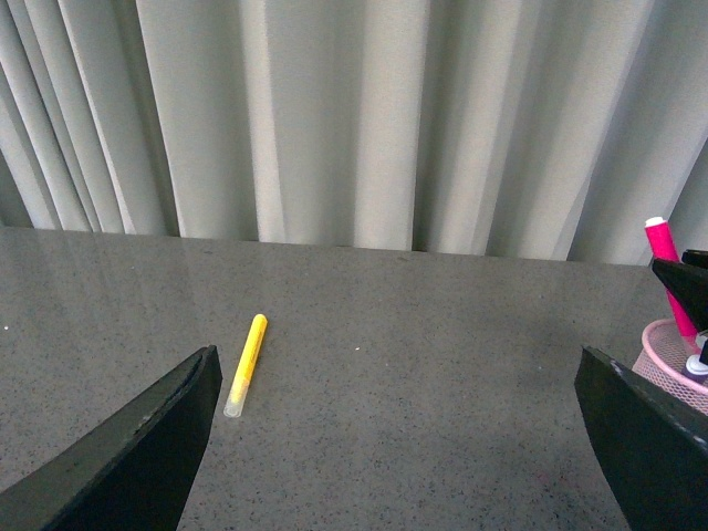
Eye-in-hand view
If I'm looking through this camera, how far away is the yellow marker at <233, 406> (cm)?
approximately 39.7 centimeters
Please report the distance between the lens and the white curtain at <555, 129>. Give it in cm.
approximately 58.5 centimeters
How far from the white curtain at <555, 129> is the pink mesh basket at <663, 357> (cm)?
approximately 33.5 centimeters
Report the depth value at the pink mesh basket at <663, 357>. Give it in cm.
approximately 37.7 centimeters
